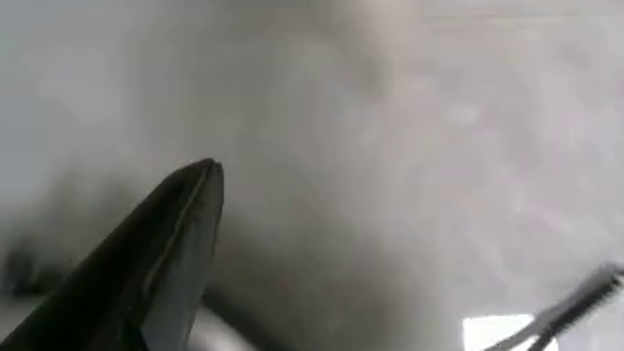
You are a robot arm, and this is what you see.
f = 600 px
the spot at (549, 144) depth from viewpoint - 71.6 cm.
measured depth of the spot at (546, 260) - 69.9 cm.
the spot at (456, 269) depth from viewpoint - 72.0 cm.
